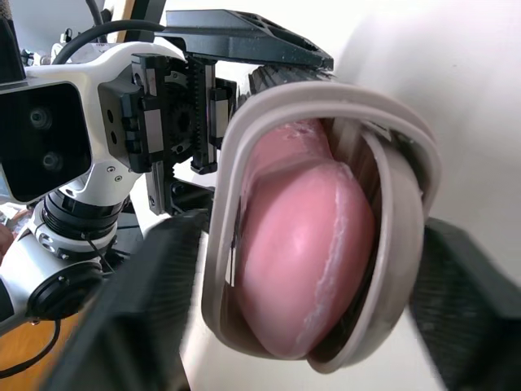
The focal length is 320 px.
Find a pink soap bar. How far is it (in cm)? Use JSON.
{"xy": [308, 220], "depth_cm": 6.0}
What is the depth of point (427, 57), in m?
0.136
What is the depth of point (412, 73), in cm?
14.1
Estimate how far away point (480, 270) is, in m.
0.062
